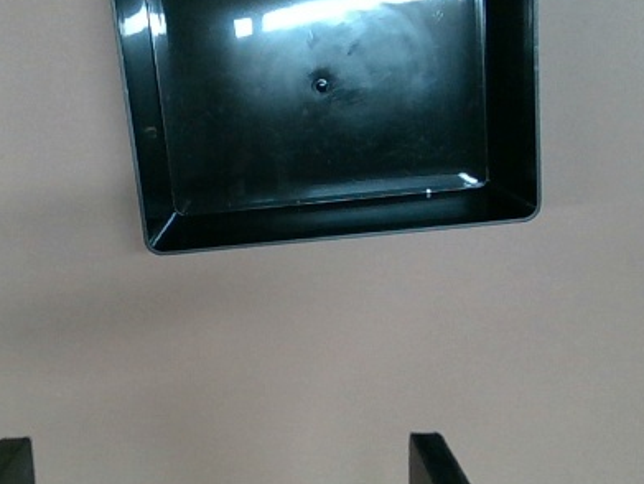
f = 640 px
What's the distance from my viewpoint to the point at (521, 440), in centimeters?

about 69.5 cm

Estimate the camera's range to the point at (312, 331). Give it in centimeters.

about 65.0 cm

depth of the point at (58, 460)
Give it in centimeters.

about 66.6 cm

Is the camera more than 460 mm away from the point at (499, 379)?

yes

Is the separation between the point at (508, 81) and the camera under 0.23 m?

no

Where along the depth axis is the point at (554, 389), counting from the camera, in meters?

about 0.683 m

